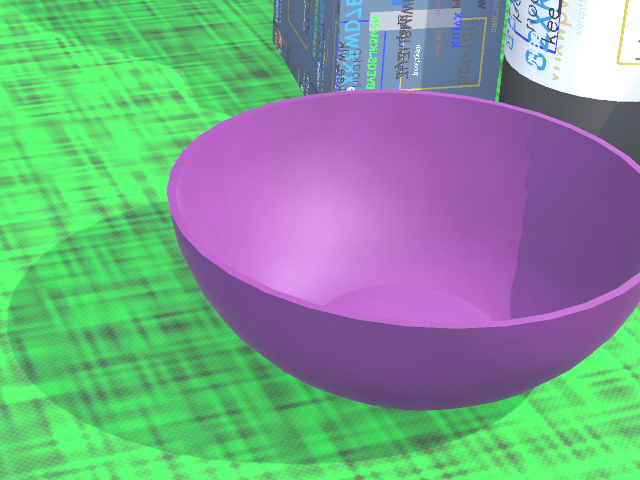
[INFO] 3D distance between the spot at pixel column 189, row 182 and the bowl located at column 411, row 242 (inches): 4
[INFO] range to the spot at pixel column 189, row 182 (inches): 21
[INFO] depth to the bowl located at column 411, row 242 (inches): 23
